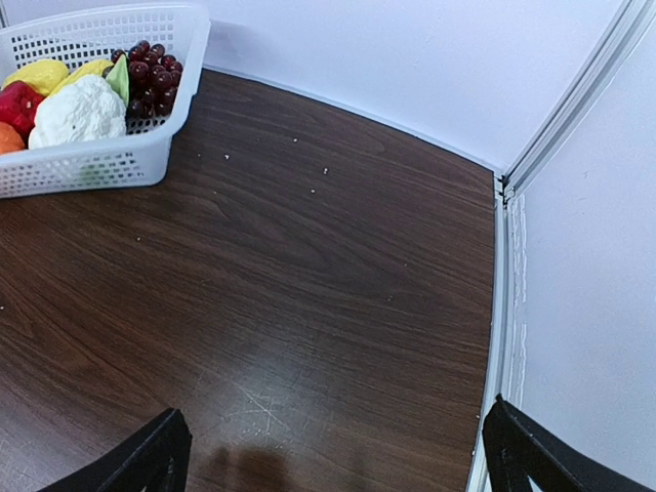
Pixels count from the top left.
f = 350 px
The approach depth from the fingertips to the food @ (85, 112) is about 9.8 inches.
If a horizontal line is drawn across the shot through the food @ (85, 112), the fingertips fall below it.
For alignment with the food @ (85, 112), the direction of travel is left.
